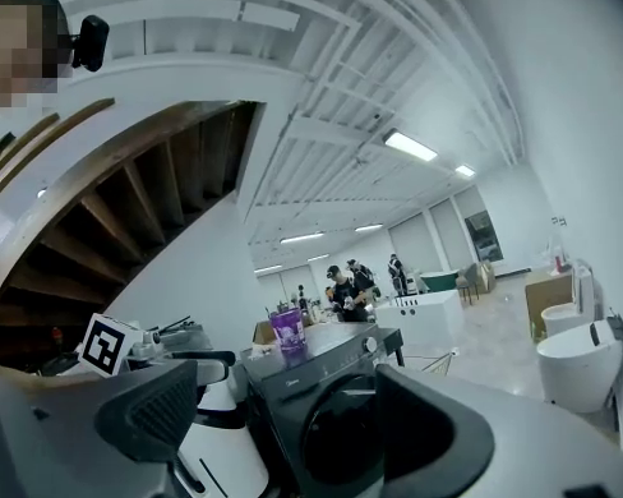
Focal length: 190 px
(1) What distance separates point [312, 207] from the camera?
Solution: 3.63 m
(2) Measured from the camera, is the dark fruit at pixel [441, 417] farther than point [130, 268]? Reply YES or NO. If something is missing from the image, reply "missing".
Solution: missing
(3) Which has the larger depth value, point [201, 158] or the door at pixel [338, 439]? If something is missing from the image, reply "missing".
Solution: point [201, 158]
